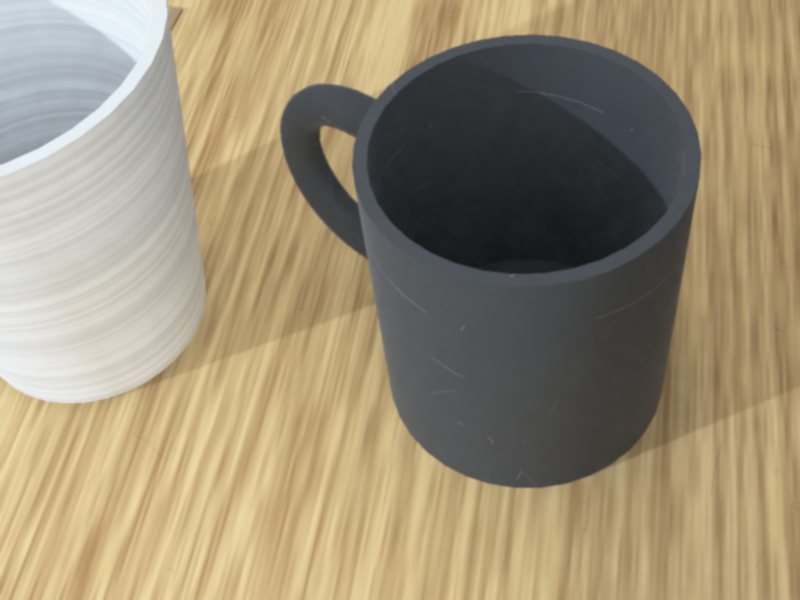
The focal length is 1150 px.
Query: Going by depth from the camera, is the mug at [514, 201] the nearer one relative to point [37, 213]? (yes/no)
Result: No.
Query: Depth of point [472, 191] from the viewer? I need it in mm. Leave out the unit.
Result: 286
Query: Please report the distance between the lens and point [416, 395]. I need it in mm. Leave out the unit.
Result: 263
Query: i need the depth for point [668, 463]
I need it in mm. Leave out the unit.
Result: 275
Query: Tell me the distance from the camera to point [467, 171]. I need it in mm. Leave out the unit.
Result: 280
Query: What's the distance to point [101, 463] from the camera position? I need it in mm. Leave out the unit.
Result: 289
Query: Could you check if point [305, 431] is closer to the camera than 500 mm? (yes/no)
Result: Yes.
